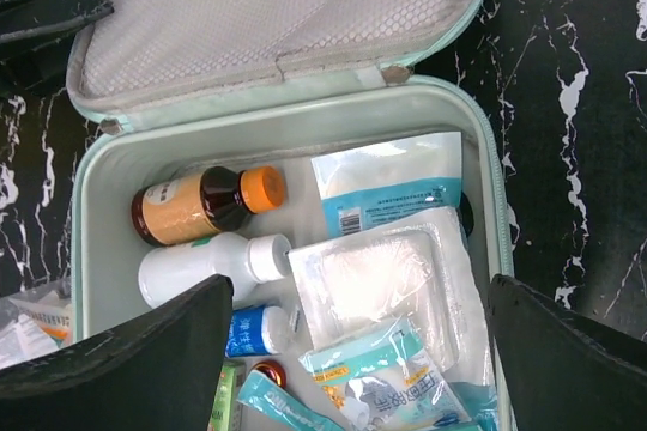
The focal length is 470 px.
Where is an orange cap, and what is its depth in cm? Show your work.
Location: (262, 187)
Endpoints: (242, 194), (285, 183)
Size in the image = √((285 - 242)² + (194 - 183)²) = 44 px
Physical size ≈ 3.0 cm
Depth = focal length × physical size / size in the image = 470 × 3.0 / 44 = 32.0 cm
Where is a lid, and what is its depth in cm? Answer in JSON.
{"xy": [221, 14], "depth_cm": 27.1}
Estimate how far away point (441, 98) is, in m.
0.220
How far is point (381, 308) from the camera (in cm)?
26.0
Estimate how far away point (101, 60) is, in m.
0.292
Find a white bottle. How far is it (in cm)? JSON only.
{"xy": [169, 271], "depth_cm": 30.5}
